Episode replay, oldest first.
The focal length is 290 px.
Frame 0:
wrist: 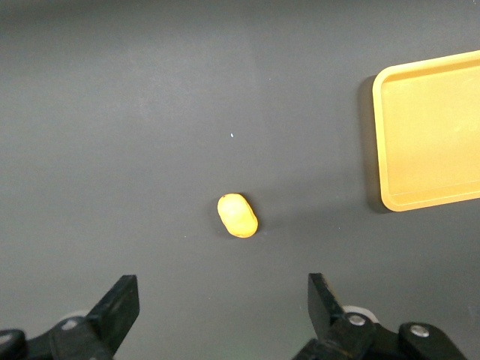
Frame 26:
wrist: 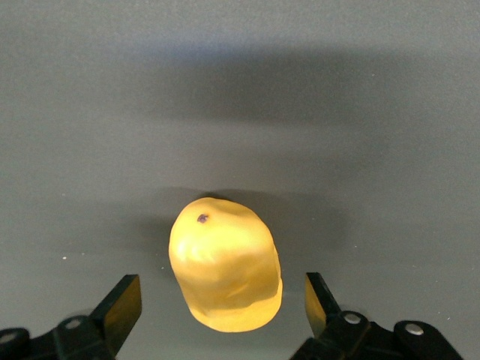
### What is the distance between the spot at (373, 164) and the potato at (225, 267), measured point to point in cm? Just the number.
9.6

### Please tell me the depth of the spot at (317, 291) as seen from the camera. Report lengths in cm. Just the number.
13.0

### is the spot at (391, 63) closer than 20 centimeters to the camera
Yes.

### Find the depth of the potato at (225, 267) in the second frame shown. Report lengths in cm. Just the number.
14.0

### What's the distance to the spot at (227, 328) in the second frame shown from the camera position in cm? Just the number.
16.1

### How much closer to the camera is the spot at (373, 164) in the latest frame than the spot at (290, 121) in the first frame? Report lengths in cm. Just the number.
37.4

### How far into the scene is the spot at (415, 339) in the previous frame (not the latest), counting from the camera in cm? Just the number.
9.3

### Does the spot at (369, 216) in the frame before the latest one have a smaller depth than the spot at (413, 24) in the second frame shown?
No.

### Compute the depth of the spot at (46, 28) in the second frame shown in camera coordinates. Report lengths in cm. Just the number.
12.2

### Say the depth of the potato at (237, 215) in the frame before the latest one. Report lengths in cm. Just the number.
52.1

